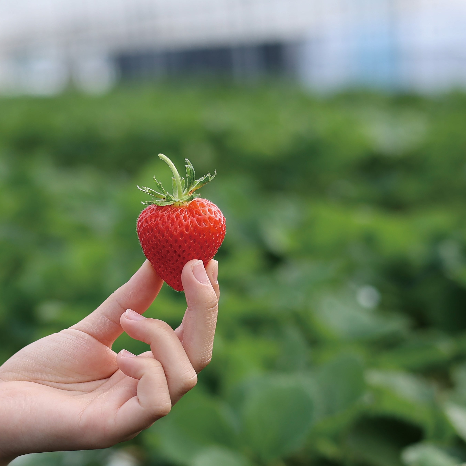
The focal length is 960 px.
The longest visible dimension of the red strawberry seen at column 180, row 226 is 5.2 cm.
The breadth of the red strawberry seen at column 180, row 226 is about 3.6 cm.
